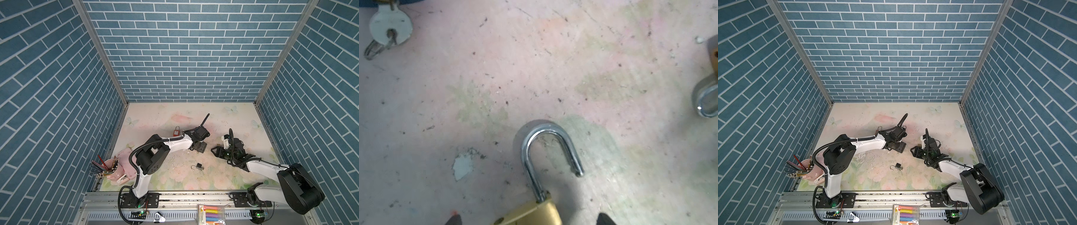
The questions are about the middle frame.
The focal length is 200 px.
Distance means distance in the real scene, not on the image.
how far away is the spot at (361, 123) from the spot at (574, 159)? Around 0.114 metres
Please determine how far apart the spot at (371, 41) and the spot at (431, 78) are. Around 0.035 metres
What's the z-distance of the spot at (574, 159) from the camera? Around 0.110 metres
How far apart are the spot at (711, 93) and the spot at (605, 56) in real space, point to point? Around 0.064 metres
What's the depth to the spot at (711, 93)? Around 0.119 metres
